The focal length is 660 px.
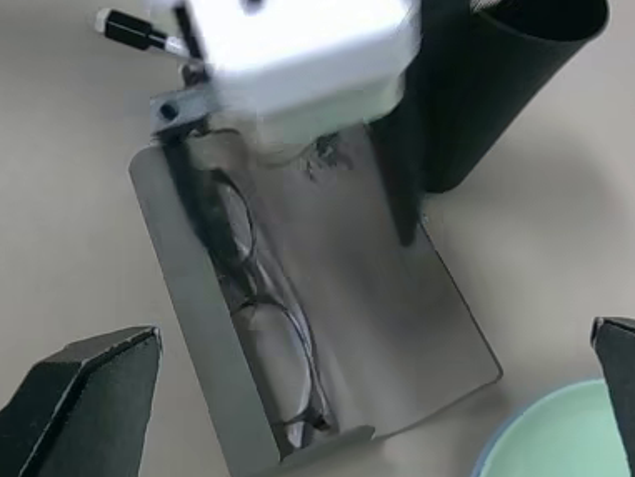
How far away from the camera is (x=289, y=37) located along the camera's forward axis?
126 millimetres

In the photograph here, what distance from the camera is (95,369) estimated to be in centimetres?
7.8

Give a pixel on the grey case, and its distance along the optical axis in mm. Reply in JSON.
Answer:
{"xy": [352, 324], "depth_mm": 290}

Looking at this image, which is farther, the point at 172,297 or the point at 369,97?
the point at 172,297

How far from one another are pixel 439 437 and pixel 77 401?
0.744 feet

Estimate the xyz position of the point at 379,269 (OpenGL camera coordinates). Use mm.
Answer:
(29, -15, -308)

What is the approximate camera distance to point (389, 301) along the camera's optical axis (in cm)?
30.1

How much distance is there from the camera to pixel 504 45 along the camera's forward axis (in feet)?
0.853

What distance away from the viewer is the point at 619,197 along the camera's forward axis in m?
0.383

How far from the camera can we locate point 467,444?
27.6 centimetres

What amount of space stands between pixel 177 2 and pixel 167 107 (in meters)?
0.042

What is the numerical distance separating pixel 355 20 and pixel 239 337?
6.16 inches

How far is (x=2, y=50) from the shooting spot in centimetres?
32.9

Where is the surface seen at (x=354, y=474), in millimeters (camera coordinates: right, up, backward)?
(14, -94, -255)

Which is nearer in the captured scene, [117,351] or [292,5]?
[117,351]

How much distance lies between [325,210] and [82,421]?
24.7cm

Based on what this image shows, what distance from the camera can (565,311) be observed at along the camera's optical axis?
329mm

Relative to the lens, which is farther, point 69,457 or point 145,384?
point 145,384
